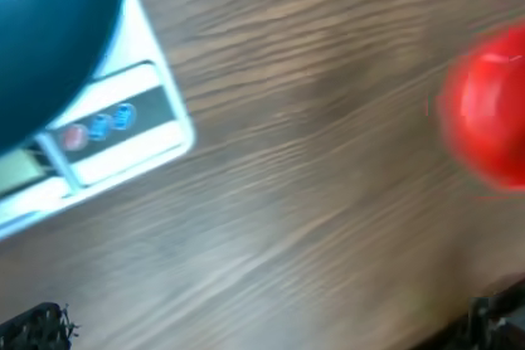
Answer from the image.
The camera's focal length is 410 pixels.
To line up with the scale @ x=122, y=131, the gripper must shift left.
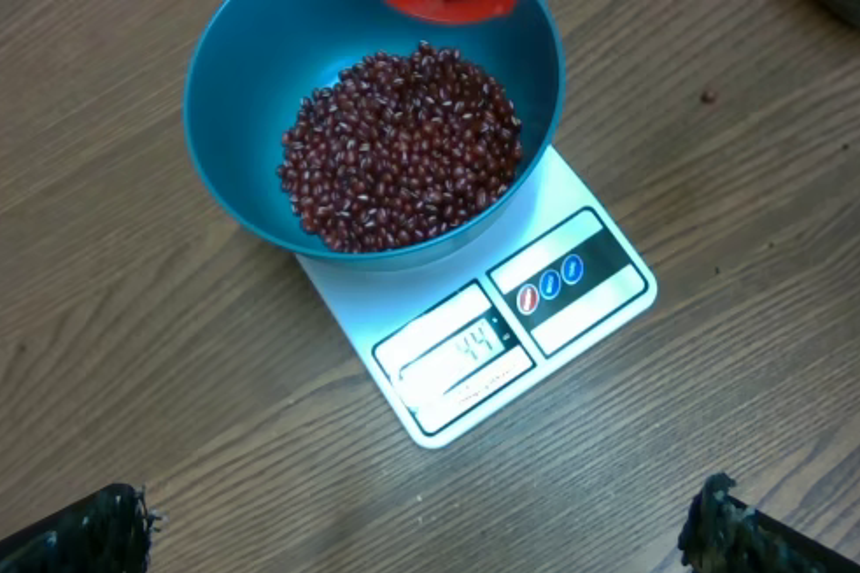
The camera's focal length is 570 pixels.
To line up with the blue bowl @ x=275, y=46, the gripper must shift left.
